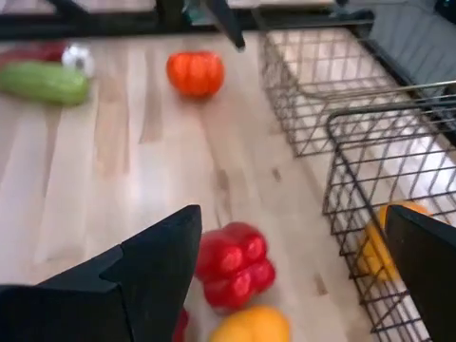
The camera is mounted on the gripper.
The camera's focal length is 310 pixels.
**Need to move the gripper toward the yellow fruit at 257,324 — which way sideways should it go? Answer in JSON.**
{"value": "left"}

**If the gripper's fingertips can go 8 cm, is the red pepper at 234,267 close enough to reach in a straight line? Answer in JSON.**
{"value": false}

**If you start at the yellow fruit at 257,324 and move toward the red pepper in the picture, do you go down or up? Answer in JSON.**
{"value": "up"}

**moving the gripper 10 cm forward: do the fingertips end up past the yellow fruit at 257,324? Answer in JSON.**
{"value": true}

